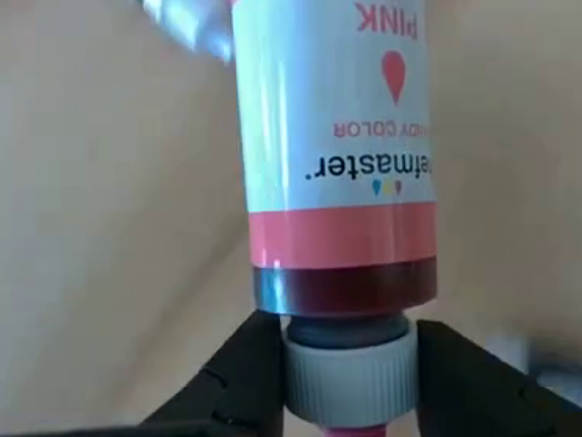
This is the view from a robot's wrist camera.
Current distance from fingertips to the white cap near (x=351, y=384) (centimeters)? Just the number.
3.0

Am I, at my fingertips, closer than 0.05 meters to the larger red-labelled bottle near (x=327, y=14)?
no

